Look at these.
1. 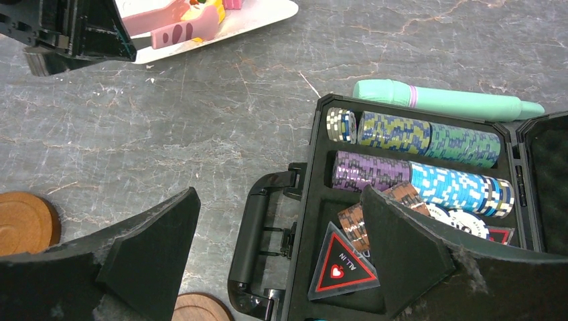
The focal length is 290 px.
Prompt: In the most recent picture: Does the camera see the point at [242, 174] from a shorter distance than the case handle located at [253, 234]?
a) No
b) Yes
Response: a) No

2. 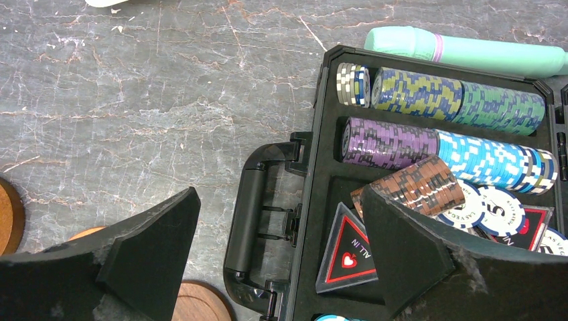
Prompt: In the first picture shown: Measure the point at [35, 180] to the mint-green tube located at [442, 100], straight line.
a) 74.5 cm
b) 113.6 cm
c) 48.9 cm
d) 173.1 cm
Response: c) 48.9 cm

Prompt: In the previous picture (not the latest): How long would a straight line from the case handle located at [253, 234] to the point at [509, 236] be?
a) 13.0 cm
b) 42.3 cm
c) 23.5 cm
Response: c) 23.5 cm

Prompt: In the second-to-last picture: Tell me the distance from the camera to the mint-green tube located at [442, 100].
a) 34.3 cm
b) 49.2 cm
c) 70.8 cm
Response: a) 34.3 cm

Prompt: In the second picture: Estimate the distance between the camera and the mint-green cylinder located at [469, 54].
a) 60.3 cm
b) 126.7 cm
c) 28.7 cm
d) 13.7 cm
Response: c) 28.7 cm

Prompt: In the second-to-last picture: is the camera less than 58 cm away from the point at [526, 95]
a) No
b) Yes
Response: b) Yes

